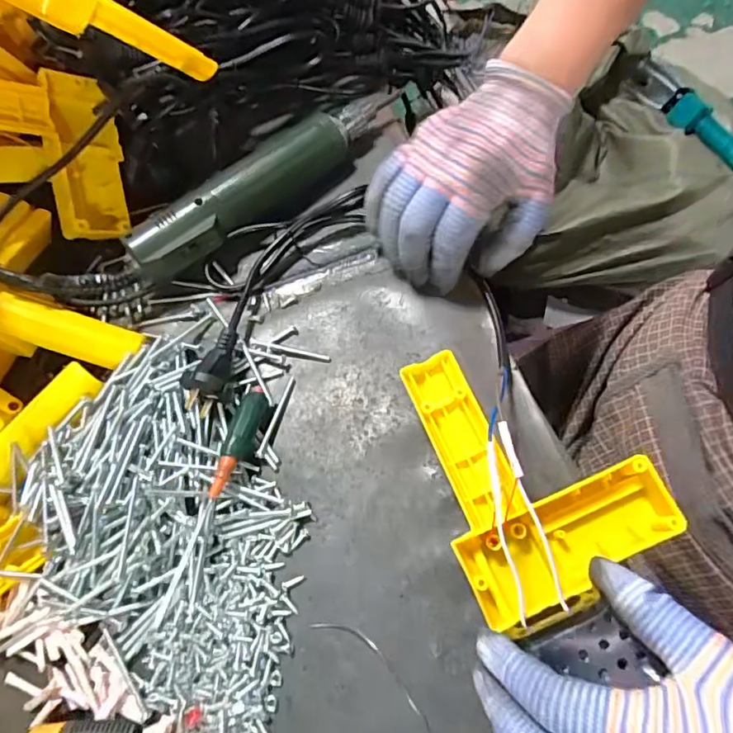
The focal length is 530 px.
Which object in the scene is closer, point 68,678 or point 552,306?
point 68,678

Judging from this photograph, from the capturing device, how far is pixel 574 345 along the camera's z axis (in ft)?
1.585

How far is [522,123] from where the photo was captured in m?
0.325

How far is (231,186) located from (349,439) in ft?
0.671

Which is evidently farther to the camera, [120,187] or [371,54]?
[371,54]

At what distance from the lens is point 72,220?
385mm

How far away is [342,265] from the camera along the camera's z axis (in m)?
0.395

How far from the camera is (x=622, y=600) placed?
0.244 m

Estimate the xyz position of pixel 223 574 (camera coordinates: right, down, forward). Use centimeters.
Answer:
(-8.3, 12.1, 30.9)

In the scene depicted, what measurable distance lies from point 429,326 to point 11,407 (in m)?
0.288

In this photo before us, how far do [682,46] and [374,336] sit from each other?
1.657m

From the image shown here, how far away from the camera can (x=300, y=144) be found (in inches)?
15.62

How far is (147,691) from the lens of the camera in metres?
0.294

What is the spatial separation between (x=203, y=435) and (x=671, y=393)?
31.9 cm

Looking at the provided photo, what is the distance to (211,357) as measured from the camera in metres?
0.347

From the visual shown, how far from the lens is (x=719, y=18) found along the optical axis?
4.702ft

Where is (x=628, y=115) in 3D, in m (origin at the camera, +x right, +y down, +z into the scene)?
(0.490, -0.470, 0.996)

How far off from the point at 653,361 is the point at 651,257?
72.0 cm

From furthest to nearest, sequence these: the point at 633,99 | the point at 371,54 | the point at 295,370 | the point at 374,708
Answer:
the point at 633,99 > the point at 371,54 > the point at 295,370 > the point at 374,708

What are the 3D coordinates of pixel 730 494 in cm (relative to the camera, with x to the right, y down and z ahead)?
(21.6, 7.6, 31.7)

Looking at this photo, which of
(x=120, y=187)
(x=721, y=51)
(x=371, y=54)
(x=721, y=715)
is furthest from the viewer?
(x=721, y=51)

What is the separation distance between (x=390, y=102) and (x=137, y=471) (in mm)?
346
